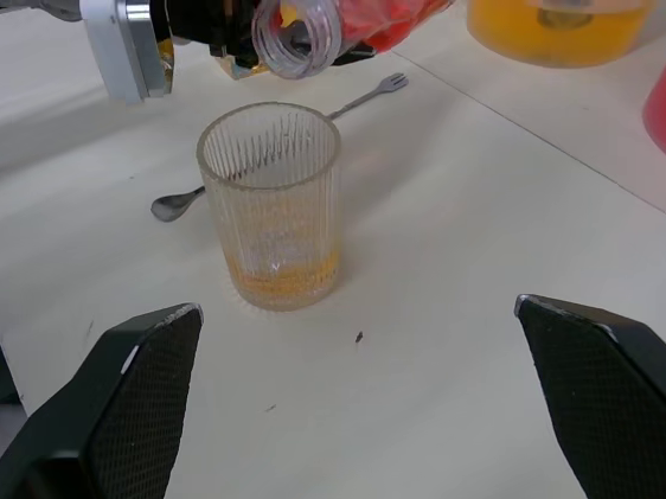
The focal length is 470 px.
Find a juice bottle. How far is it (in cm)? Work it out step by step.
Pixel: (543, 32)
Edge pixels: (472, 33), (636, 33)
Size in the image = 636 - 472 = 164 px
Real size ≈ 14.3 cm
Depth = focal length * real size / size in the image = 470 * 14.3 / 164 = 41.0 cm
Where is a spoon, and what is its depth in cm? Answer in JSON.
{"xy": [168, 208], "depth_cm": 31.9}
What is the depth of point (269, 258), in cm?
24.2
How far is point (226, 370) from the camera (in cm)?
24.6
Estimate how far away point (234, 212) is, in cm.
21.9
